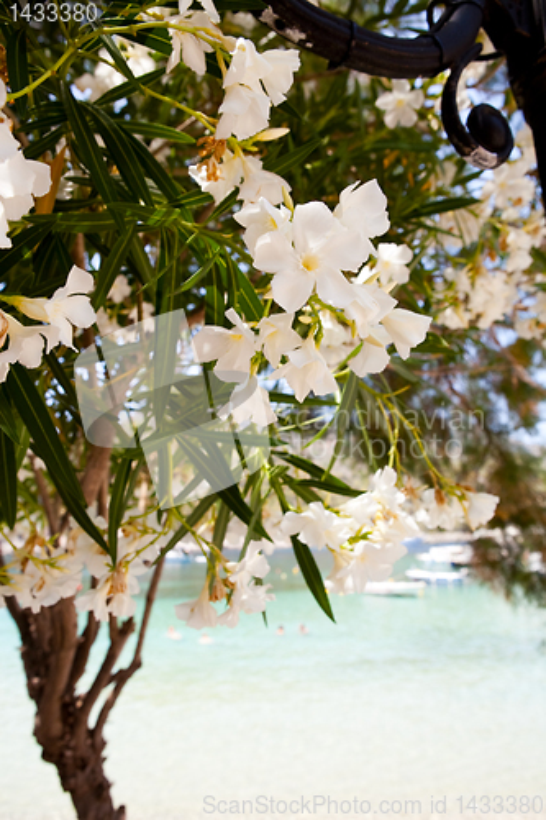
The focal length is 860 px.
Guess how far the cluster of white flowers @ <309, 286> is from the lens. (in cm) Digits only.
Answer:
46.5
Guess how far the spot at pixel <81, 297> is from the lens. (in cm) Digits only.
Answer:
49.7
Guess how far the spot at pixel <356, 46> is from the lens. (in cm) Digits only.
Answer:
56.2
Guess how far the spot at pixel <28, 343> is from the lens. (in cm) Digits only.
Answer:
48.5
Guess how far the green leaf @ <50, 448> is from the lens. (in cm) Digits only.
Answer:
56.6
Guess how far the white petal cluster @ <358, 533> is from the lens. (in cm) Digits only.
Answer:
67.6
